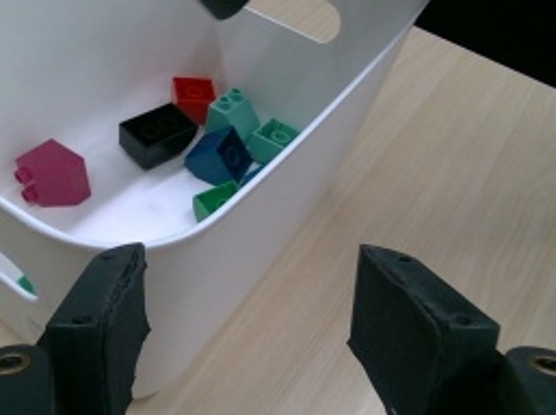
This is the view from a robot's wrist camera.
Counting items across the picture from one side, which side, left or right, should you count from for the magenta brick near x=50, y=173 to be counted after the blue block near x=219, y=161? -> right
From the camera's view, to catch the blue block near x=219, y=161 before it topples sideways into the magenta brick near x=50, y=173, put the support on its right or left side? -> left
